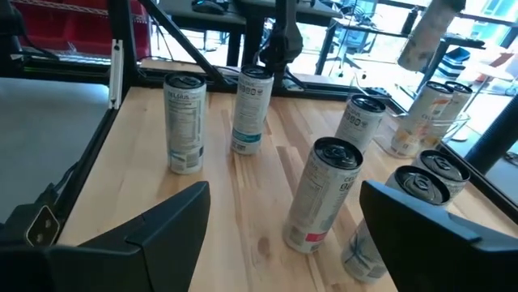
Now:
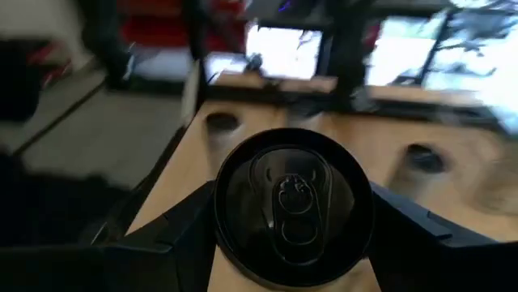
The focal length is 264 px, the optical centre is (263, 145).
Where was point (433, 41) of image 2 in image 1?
[321, 51]
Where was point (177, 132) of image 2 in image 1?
[109, 112]
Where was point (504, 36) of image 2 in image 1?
[368, 50]
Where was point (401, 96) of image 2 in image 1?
[319, 80]
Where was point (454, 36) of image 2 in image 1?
[335, 50]
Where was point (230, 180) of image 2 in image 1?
moved
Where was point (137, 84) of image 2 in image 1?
[36, 66]
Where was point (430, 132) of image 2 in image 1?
hidden
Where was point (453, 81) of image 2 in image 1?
hidden
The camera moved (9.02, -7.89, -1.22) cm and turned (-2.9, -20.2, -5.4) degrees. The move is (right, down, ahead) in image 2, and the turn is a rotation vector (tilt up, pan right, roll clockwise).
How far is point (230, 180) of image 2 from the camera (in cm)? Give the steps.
Match in image 1: it moved, so can't triangulate
Estimated depth ≈ 9.3 cm
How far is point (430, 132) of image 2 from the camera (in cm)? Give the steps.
Match in image 1: hidden, so can't triangulate
Estimated depth ≈ 61.8 cm
